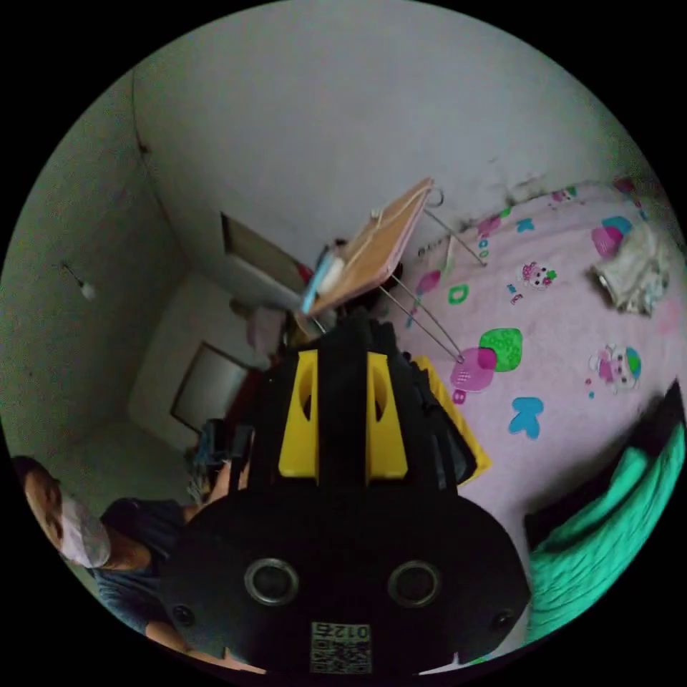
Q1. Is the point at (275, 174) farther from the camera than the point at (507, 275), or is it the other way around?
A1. point at (275, 174)

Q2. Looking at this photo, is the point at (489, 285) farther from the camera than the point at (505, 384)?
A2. yes

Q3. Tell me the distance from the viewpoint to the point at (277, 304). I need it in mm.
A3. 2972

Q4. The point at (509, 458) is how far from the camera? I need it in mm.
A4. 246

